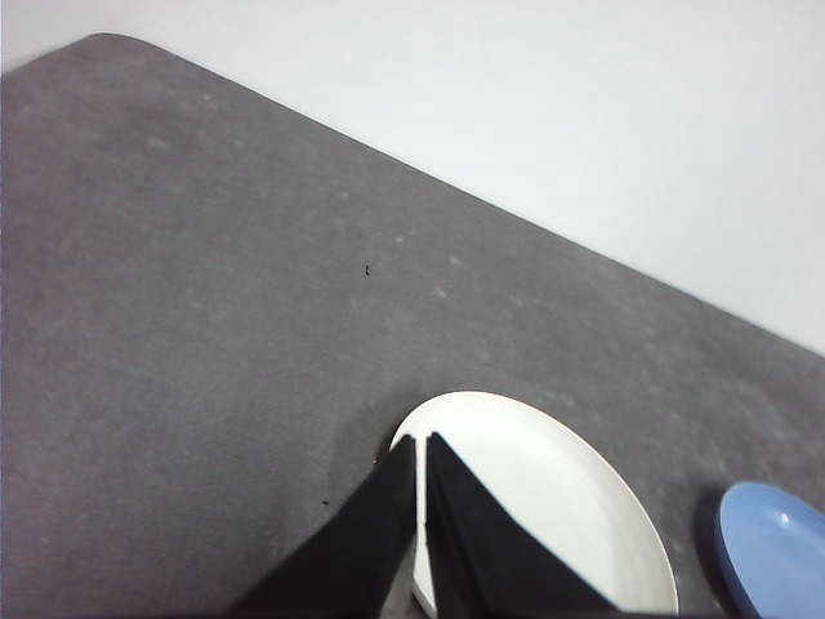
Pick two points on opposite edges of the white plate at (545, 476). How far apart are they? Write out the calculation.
True size: about 19.1 cm
Edge pixels: (431, 400), (672, 575)
Apparent size = sqrt((672 - 431)^2 + (575 - 400)^2) = 298 px
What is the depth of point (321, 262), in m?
0.505
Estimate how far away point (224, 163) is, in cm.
55.7
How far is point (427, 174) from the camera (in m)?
0.762
